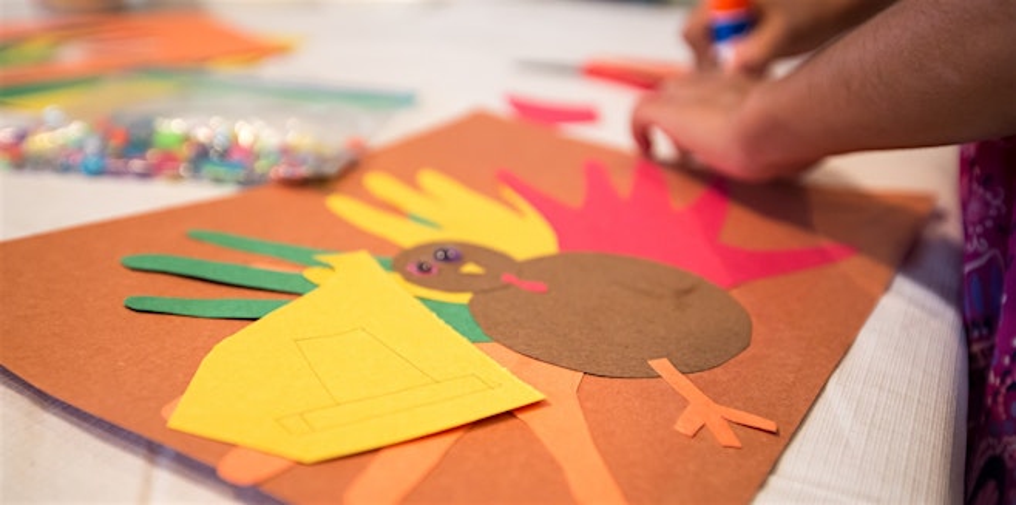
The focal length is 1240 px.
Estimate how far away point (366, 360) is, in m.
0.42
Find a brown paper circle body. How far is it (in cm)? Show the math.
Position in the image: (615, 315)
Opposite edges: (470, 306), (751, 325)
Size in pixels = sqrt((751 - 470)^2 + (325 - 306)^2) = 282 px
Physical size: about 10.6 cm
Depth = focal length * physical size / size in pixels = 1240 * 10.6 / 282 = 46.6 cm
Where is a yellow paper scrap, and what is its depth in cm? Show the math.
Position in the image: (345, 372)
Opposite edges: (184, 394), (536, 391)
Size in pixels = sqrt((536 - 184)^2 + (394 - 391)^2) = 352 px
Physical size: about 11.8 cm
Depth = focal length * physical size / size in pixels = 1240 * 11.8 / 352 = 41.6 cm
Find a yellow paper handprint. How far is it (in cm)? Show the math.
Position in the image: (448, 215)
Opposite edges: (329, 198), (553, 232)
Size in pixels = sqrt((553 - 329)^2 + (232 - 198)^2) = 227 px
Physical size: about 10.0 cm
Depth = focal length * physical size / size in pixels = 1240 * 10.0 / 227 = 54.6 cm
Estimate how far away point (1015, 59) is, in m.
0.43
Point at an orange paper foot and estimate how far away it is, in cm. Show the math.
Position in the image: (707, 410)
Opposite edges: (649, 365), (775, 431)
Size in pixels = sqrt((775 - 649)^2 + (431 - 365)^2) = 142 px
Physical size: about 4.8 cm
Depth = focal length * physical size / size in pixels = 1240 * 4.8 / 142 = 41.9 cm
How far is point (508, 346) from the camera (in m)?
0.44
